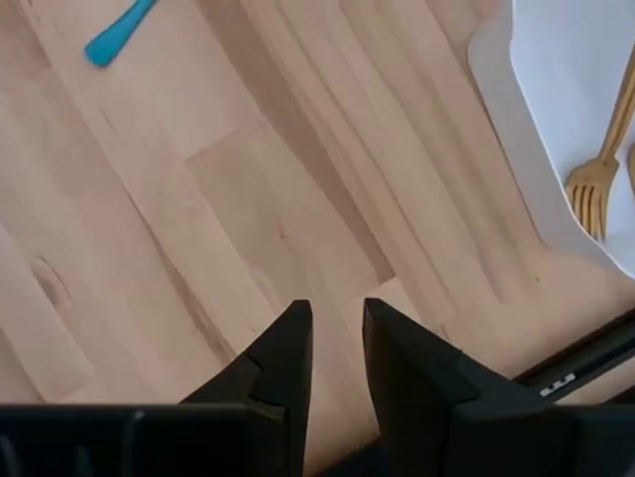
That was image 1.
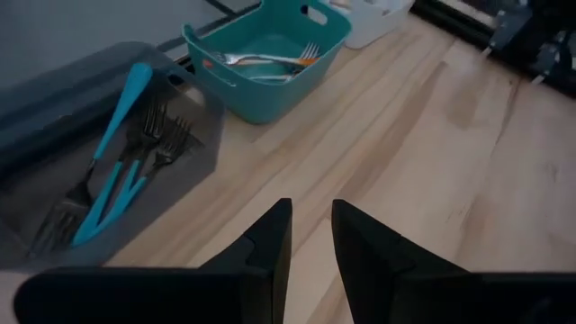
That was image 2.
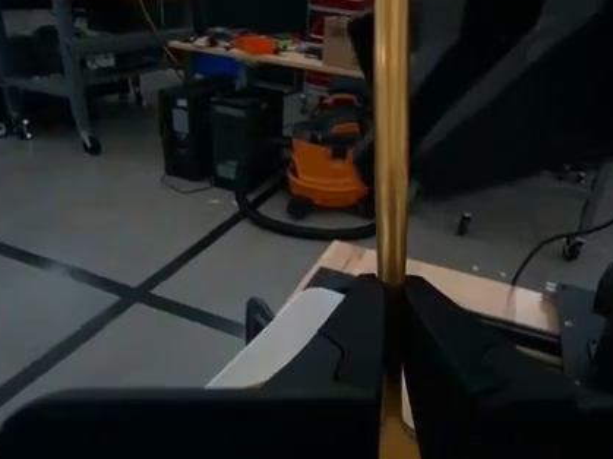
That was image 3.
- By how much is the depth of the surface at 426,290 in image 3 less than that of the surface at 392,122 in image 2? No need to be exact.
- 0.32 metres.
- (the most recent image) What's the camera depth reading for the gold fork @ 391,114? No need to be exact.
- 0.09 metres.
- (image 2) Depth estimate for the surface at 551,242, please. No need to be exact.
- 0.35 metres.
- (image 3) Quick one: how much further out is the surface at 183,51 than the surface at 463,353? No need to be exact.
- 3.00 metres.
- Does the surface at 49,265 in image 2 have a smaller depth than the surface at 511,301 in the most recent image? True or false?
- True.
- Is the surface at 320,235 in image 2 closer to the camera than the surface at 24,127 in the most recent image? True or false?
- True.
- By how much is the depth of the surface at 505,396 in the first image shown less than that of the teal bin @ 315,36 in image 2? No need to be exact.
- 0.37 metres.
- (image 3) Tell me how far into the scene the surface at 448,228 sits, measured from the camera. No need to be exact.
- 2.59 metres.
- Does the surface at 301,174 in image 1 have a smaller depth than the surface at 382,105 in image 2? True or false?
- True.
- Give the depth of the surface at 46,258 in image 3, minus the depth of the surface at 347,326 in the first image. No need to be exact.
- 1.93 metres.
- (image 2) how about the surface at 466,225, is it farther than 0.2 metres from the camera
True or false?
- True.
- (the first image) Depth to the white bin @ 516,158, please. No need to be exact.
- 0.31 metres.
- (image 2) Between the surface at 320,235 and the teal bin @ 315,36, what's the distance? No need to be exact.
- 0.30 metres.
